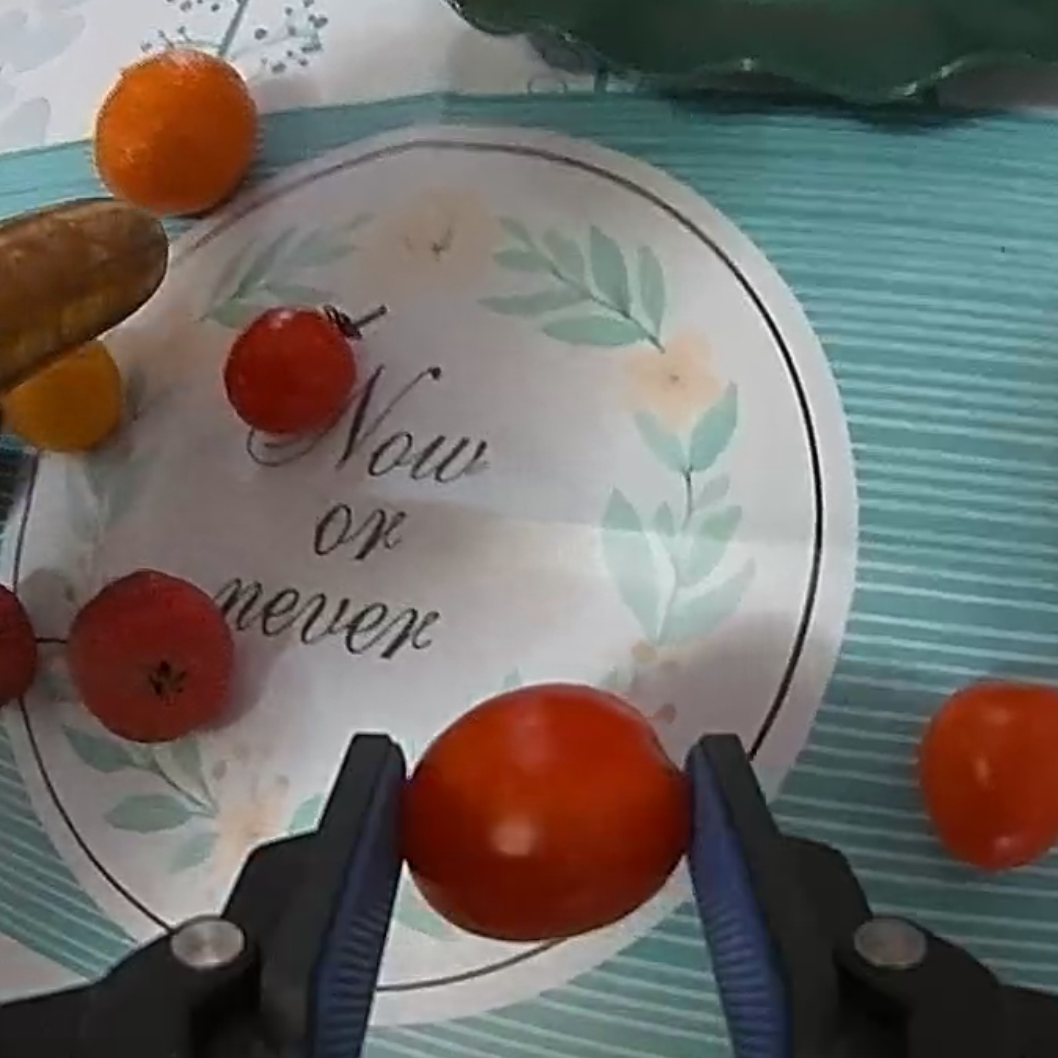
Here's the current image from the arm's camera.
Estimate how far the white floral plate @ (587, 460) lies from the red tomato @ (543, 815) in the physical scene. 0.094 metres
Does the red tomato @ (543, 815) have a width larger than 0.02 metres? Yes
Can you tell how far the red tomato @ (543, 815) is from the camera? 0.107 metres
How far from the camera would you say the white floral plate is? 0.189 metres
